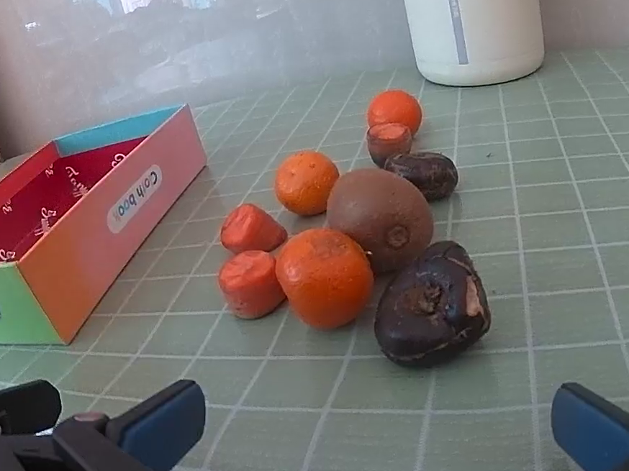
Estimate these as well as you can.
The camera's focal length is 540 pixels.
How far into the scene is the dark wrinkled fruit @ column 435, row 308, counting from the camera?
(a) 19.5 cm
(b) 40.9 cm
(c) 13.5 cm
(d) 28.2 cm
a
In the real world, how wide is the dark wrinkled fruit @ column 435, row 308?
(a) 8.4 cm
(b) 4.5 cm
b
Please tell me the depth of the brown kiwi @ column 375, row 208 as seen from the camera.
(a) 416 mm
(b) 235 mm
b
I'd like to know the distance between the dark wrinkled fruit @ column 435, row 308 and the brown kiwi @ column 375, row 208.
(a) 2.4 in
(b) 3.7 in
a
